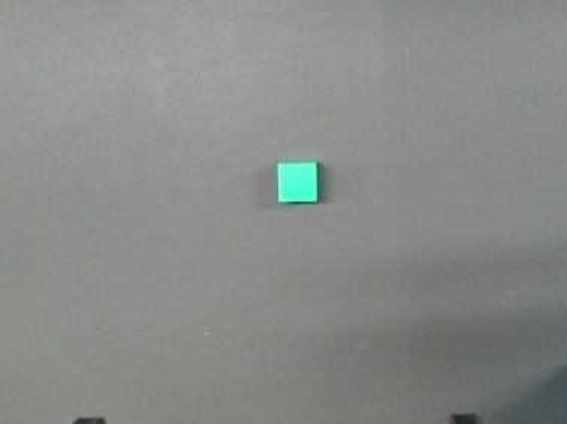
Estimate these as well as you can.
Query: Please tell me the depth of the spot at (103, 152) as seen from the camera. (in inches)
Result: Looks like 23 inches.
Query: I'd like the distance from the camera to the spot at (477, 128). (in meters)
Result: That's 0.55 meters.
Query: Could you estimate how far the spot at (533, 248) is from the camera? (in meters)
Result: I'd say 0.56 meters.
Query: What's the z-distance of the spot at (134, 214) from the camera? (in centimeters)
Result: The camera is 58 centimeters from the spot at (134, 214).
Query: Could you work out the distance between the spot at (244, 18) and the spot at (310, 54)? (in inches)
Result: I get 3 inches.
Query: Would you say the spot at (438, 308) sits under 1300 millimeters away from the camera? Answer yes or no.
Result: yes
